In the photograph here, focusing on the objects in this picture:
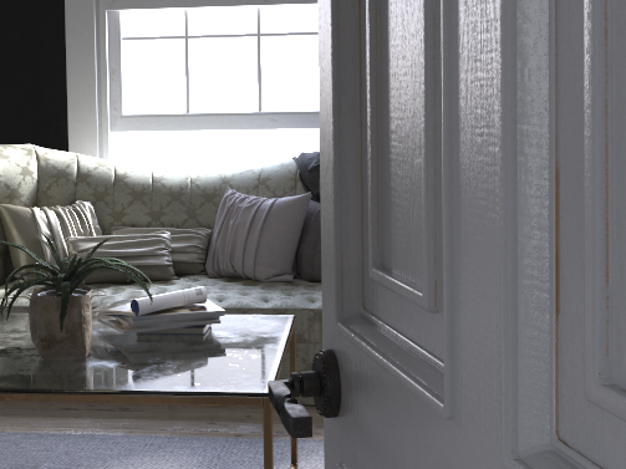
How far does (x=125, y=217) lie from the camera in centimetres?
585

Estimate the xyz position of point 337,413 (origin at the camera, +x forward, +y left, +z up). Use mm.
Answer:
(1294, -27, -205)

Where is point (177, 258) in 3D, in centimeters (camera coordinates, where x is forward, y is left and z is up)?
(565, 70, -12)

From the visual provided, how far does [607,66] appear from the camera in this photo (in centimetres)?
67

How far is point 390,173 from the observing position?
44.3 inches

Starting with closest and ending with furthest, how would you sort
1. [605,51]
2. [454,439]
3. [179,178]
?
[605,51], [454,439], [179,178]

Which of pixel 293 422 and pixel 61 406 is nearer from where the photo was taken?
pixel 293 422

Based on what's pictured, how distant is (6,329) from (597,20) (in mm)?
3346

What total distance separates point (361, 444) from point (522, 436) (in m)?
0.43

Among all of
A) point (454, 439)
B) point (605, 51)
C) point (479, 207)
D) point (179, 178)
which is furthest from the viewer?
point (179, 178)

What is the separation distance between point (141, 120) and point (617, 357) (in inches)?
234

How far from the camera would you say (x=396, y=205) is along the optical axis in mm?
1109

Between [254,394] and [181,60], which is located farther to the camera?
[181,60]

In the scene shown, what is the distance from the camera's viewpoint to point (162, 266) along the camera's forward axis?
5.48 meters

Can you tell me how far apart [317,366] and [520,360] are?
0.54 m

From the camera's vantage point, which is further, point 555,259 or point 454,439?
point 454,439

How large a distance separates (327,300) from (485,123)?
1.80 feet

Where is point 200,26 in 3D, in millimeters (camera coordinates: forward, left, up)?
(6410, 657, 1223)

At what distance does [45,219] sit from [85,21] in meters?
1.40

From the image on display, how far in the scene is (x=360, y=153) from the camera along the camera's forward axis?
4.01 feet

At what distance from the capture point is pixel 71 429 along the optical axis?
4.53 m

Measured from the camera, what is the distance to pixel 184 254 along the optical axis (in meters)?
5.67

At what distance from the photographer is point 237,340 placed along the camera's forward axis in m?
3.57
